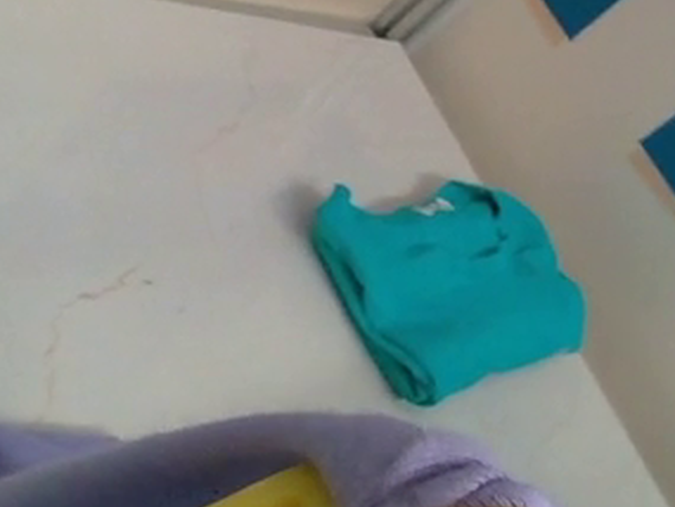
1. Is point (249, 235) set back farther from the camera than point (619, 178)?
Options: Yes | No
No
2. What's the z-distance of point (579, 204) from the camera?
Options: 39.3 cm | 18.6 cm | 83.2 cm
83.2 cm
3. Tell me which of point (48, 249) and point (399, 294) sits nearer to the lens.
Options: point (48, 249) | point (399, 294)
point (48, 249)
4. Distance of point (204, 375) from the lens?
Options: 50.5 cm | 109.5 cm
50.5 cm
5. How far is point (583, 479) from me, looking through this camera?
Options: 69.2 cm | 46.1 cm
69.2 cm
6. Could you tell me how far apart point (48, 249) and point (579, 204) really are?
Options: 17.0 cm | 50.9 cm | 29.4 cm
50.9 cm
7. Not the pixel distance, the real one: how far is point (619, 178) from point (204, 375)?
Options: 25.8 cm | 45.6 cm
45.6 cm
